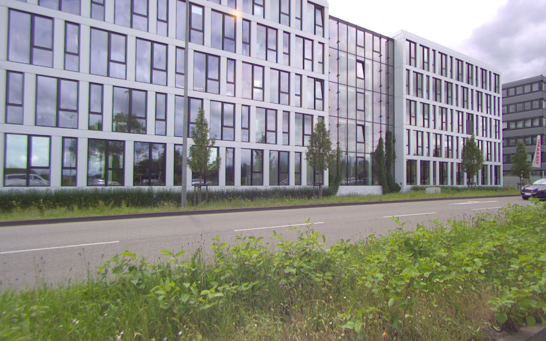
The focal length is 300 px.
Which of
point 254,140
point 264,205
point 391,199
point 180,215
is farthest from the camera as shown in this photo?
point 254,140

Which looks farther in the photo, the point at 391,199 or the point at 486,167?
the point at 486,167

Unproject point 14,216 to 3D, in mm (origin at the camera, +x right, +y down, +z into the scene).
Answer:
(-7292, 1259, 8632)

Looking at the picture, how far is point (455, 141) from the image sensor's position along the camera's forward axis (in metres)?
42.3

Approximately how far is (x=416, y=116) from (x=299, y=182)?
19563 mm

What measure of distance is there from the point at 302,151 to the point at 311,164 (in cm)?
496

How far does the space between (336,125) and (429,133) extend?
1508 cm

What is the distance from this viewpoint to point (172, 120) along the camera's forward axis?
882 inches

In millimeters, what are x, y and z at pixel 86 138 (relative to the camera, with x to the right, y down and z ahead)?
(-12028, -2003, 19708)

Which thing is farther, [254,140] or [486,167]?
[486,167]

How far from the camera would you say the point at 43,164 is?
731 inches

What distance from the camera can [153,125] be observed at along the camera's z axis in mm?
21770

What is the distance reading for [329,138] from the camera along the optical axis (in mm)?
24194

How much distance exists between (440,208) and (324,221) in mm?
6730

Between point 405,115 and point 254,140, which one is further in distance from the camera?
point 405,115

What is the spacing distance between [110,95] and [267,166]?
16.0 metres

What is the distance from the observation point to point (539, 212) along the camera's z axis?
22.5 feet

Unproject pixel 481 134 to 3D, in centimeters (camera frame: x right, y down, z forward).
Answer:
(3172, -524, 4592)

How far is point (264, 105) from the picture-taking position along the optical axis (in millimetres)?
26420

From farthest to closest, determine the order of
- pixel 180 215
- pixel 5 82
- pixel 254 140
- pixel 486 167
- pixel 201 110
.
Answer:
1. pixel 486 167
2. pixel 254 140
3. pixel 201 110
4. pixel 5 82
5. pixel 180 215

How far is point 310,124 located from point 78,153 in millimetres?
18901

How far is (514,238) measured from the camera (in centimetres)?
508

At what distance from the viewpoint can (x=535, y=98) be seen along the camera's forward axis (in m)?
59.2
